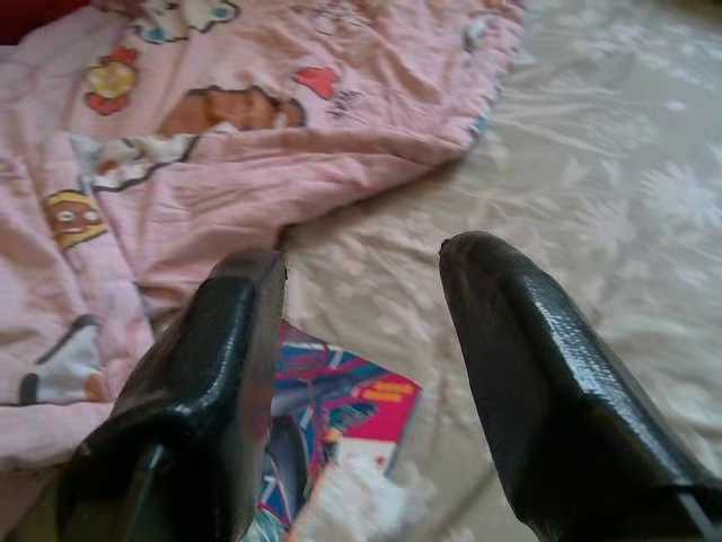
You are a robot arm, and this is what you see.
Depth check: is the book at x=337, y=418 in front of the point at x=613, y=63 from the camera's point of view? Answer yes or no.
yes
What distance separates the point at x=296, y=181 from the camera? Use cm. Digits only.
43.2
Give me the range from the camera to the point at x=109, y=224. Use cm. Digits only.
41.7
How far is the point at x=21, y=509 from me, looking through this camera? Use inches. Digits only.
12.4
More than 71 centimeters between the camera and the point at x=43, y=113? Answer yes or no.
no
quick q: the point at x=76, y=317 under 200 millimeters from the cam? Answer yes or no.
no
